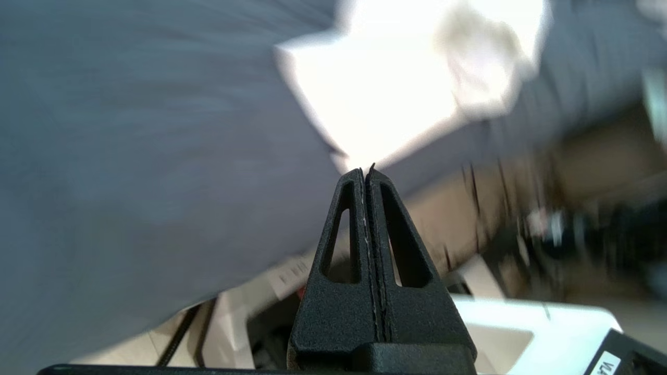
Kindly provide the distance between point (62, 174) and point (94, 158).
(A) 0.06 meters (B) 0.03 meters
(B) 0.03 meters
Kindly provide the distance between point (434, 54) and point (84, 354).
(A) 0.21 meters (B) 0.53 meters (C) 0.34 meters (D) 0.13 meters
(B) 0.53 meters
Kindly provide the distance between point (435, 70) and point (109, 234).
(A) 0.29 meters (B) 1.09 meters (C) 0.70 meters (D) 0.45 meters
(D) 0.45 meters
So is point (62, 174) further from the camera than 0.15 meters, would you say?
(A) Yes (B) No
(A) Yes
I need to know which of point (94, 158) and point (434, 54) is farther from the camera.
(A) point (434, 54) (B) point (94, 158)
(A) point (434, 54)
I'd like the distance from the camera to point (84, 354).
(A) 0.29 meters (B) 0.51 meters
(A) 0.29 meters
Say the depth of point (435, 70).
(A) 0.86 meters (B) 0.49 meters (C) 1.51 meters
(B) 0.49 meters
